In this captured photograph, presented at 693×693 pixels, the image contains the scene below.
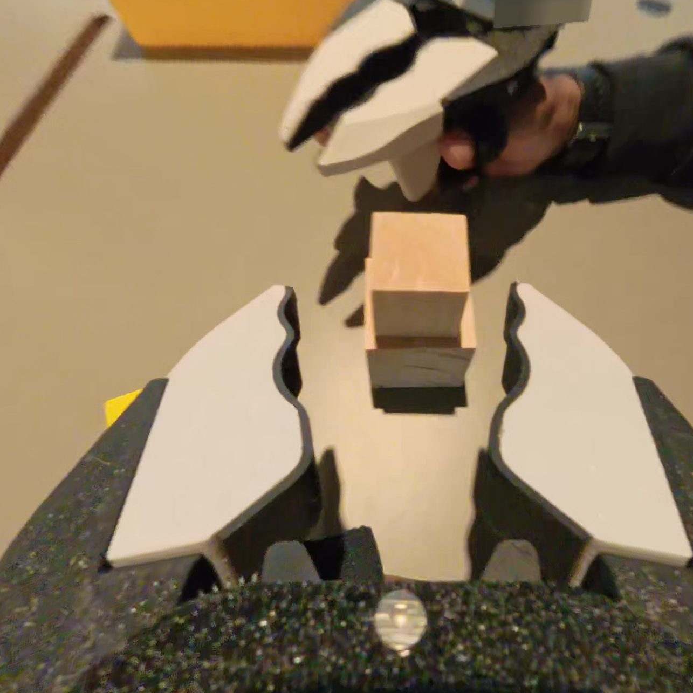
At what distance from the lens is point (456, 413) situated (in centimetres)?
22.8

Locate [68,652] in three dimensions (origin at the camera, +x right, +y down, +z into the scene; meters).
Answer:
(-0.031, 0.035, 0.057)

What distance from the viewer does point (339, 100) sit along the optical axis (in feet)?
0.624

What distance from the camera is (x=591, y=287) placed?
252 millimetres

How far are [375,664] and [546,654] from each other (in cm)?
1.9

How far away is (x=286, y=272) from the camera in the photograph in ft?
0.912

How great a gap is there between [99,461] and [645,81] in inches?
12.80

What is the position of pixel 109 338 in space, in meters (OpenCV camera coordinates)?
(-0.132, -0.007, 0.267)

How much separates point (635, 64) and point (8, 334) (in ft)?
1.322

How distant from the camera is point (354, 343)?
25.2 cm

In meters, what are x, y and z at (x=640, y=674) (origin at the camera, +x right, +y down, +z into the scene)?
(0.031, 0.035, 0.044)

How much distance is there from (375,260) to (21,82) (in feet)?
1.283

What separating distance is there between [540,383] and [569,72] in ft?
0.837

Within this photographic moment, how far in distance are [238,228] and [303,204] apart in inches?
1.83

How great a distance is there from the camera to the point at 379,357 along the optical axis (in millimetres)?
202

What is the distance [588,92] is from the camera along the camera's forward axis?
0.235 meters

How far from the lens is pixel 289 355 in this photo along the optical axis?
0.334 feet

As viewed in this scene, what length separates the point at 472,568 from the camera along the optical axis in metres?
0.196
